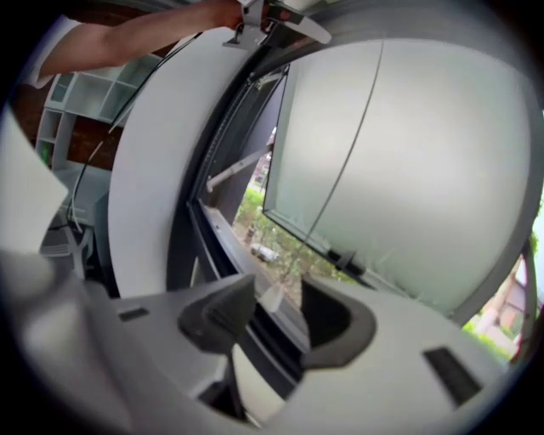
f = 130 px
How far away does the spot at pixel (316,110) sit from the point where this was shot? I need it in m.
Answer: 0.350 m.
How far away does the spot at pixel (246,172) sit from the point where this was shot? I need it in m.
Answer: 0.530 m.
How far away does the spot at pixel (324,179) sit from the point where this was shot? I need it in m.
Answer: 0.379 m.
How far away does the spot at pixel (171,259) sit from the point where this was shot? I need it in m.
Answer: 0.436 m.
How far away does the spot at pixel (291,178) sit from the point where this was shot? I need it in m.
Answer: 0.491 m.
